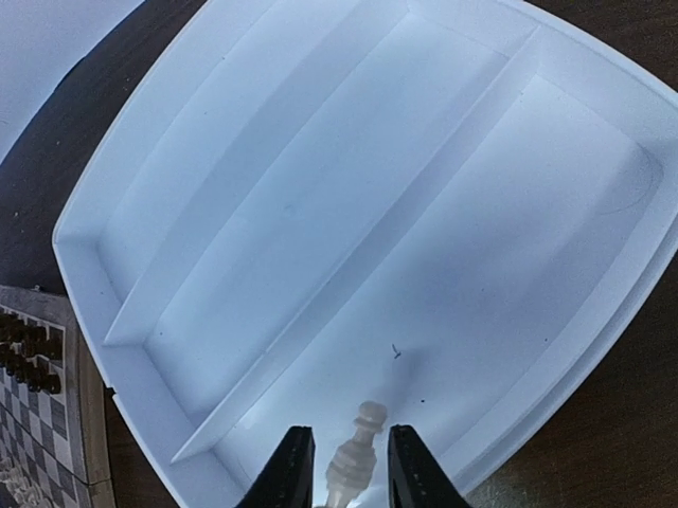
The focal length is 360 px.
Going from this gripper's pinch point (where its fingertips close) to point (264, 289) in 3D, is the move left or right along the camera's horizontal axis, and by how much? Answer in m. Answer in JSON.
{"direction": "left", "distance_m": 0.041}

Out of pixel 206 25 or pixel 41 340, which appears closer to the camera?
pixel 206 25

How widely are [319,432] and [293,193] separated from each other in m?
0.115

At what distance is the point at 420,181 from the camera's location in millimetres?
132

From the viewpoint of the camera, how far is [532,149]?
13.6 centimetres

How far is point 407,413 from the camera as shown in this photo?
0.138 meters

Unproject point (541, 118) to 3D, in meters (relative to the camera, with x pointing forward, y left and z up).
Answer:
(0.136, -0.088, 0.059)

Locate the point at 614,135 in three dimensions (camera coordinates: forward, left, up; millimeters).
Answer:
(122, -120, 51)

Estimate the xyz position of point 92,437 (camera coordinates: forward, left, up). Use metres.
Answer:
(0.197, 0.188, -0.139)

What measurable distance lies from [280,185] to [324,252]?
0.143 ft

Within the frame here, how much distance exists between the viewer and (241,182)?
0.178m

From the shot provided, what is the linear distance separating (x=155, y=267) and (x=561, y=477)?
0.725 feet

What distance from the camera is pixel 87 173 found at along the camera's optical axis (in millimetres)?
197

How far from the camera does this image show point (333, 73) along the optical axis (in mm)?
170

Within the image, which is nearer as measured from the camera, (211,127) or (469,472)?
(469,472)

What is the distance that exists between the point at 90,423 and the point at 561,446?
0.294m

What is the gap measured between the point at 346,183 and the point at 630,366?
15.2 cm

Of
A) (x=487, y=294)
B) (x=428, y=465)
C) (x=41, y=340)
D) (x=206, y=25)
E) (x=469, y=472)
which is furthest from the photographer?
(x=41, y=340)

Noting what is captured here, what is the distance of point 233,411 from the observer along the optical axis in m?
0.154

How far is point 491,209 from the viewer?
14.0 cm

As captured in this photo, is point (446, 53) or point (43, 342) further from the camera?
point (43, 342)

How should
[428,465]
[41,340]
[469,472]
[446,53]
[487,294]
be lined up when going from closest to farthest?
1. [428,465]
2. [469,472]
3. [487,294]
4. [446,53]
5. [41,340]

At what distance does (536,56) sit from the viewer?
0.409ft

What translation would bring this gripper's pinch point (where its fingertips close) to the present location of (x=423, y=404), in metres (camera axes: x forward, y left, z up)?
(0.044, -0.031, -0.009)

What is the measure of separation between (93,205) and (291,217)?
0.533ft

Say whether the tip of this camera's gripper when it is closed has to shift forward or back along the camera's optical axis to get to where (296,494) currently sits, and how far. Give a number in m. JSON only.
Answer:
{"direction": "back", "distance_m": 0.024}

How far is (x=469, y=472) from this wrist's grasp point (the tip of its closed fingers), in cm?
4.0
